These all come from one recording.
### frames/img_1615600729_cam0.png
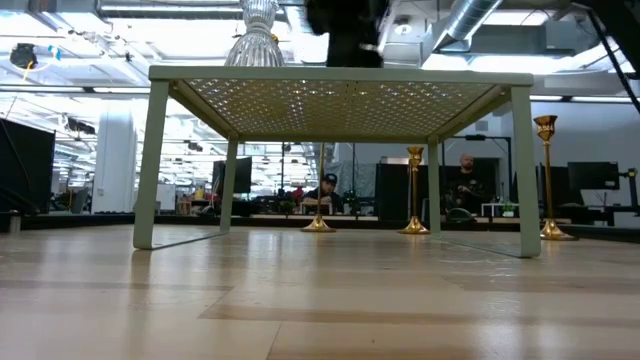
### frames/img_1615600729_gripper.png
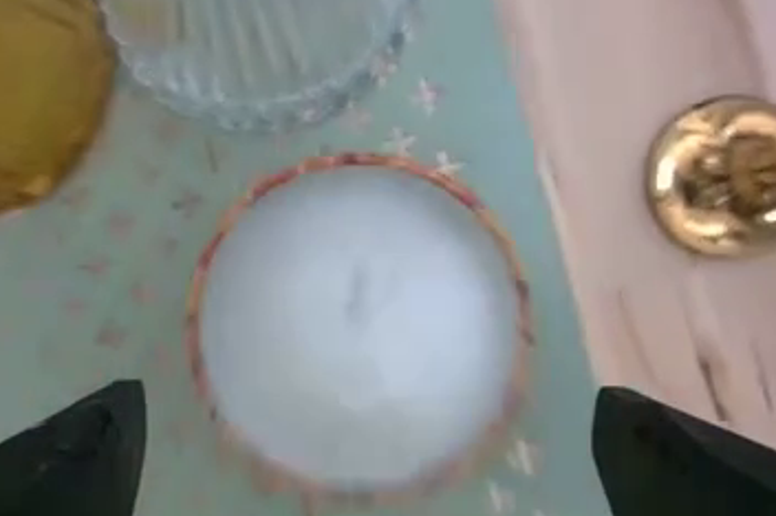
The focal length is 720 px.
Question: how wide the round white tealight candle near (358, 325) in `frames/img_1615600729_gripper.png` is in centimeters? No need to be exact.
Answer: About 6 centimetres.

